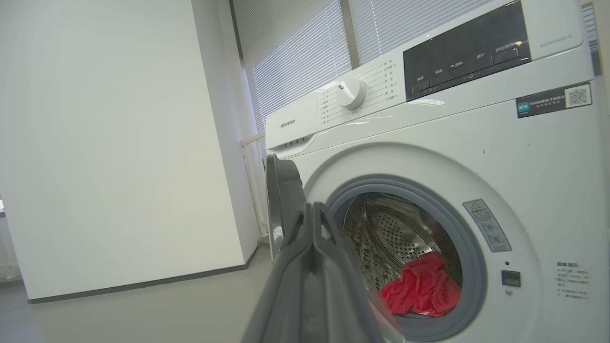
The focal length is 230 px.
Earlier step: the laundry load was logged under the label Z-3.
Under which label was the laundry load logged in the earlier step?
Label Z-3
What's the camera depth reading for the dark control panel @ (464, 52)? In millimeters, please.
Around 303 millimeters.
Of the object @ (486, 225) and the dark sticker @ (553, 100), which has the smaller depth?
Looks like the dark sticker.
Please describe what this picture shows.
A gripper is positioned in front of an open white front-loading washing machine with a red cloth inside its drum, in a room with pale walls and window blinds.
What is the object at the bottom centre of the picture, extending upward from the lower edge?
It is a dark gripper.
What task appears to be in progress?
Loading or unloading laundry
